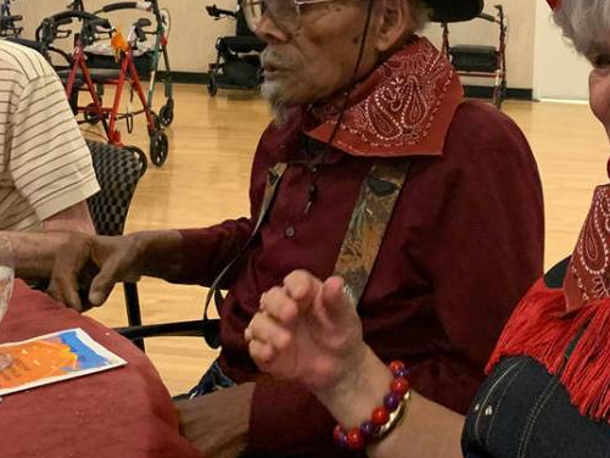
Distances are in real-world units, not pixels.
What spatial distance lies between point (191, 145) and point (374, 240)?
23.4ft

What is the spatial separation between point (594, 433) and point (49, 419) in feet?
2.20

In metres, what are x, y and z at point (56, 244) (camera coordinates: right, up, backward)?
(-0.54, -0.03, -2.28)

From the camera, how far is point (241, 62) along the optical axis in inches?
473

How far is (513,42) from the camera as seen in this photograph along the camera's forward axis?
1212 centimetres

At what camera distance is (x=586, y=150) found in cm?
865

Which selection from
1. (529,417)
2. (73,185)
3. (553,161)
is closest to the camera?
(529,417)

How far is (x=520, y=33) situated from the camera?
39.6 ft

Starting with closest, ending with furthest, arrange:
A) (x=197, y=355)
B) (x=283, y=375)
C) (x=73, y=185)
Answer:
1. (x=283, y=375)
2. (x=73, y=185)
3. (x=197, y=355)

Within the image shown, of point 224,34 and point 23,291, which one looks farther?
point 224,34

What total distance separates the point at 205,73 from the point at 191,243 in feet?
37.1

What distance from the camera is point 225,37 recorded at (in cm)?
1270

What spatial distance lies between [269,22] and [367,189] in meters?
0.42

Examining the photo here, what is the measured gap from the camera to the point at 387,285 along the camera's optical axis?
6.00 feet

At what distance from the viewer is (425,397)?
1.64 meters

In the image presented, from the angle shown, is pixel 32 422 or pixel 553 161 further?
pixel 553 161

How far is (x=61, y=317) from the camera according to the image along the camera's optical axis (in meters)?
1.73

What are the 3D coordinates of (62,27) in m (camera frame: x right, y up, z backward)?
(-3.16, 2.63, -13.58)

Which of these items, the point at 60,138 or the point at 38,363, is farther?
the point at 60,138

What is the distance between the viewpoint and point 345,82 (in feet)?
6.69

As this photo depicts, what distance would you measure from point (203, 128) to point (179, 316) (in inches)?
218

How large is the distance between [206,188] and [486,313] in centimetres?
546

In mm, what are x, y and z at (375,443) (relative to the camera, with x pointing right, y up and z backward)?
(103, -312, -1484)
